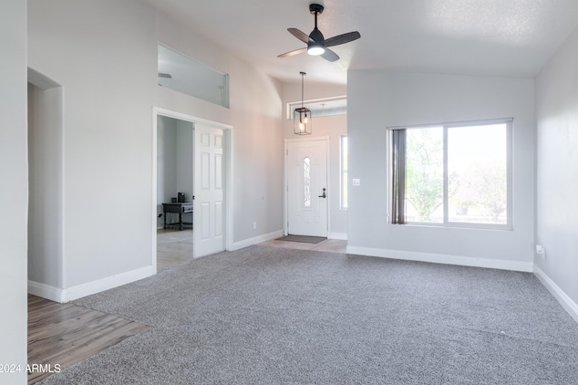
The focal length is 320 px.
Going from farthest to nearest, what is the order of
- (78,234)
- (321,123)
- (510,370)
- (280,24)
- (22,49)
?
(321,123), (280,24), (78,234), (510,370), (22,49)

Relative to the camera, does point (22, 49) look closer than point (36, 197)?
Yes

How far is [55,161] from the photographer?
322 centimetres

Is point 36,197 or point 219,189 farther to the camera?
point 219,189

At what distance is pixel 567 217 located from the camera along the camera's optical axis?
2951mm

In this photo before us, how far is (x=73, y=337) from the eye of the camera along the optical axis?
2.49 metres

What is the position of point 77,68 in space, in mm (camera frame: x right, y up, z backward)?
(-2186, 1274, -3277)

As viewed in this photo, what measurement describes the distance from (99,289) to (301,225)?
169 inches

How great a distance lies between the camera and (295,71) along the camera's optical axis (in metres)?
5.97

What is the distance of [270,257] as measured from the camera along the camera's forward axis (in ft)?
16.7

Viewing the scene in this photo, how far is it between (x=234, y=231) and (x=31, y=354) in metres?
3.56

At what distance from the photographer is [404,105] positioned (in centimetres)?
491

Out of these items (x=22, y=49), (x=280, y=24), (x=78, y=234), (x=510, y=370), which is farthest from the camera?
(x=280, y=24)

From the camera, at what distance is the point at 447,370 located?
2.02m

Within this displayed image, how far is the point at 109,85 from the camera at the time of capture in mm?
3593

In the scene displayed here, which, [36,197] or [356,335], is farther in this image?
[36,197]

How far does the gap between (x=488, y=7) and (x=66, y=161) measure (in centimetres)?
409

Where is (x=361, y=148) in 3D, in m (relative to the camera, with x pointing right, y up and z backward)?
(1.18, 0.72, -5.20)

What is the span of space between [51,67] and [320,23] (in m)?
2.76

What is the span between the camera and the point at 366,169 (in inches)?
203

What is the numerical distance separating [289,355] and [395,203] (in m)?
3.45

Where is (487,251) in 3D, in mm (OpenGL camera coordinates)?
(2745, -814, -4420)

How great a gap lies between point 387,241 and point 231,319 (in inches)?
122
